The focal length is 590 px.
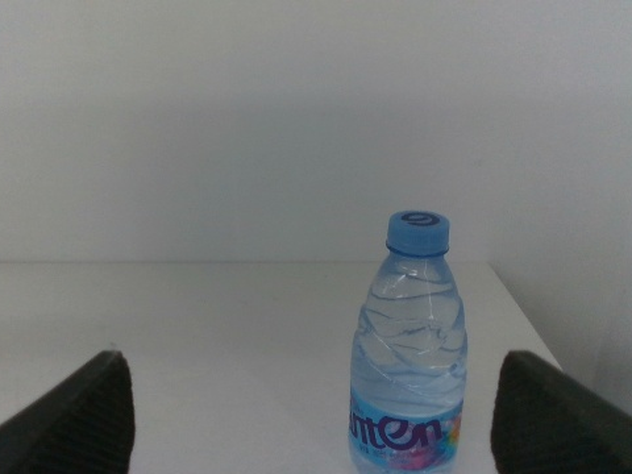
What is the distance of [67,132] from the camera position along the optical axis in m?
0.58

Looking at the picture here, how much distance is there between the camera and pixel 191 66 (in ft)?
1.85

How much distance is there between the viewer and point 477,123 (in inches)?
23.53

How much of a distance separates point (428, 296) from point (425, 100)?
0.33m

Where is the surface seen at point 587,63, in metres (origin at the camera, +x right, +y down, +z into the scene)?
(0.253, -0.162, 0.579)

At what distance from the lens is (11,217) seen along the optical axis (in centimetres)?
62.1

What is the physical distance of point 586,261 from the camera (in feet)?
2.17

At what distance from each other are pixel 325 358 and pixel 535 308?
0.31 meters

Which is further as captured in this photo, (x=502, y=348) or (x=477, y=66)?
(x=477, y=66)

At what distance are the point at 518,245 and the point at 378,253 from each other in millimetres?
147

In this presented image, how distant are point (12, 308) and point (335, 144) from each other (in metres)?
0.35

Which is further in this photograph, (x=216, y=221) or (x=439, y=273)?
(x=216, y=221)

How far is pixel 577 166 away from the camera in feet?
2.03

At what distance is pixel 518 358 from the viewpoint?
0.11 metres

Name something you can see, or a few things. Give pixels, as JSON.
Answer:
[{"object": "water bottle", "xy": [414, 348]}]

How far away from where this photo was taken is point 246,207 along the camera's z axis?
62.4cm

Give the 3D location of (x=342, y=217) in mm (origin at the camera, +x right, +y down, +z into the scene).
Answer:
(28, -20, 633)

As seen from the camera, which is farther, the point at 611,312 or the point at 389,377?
the point at 611,312
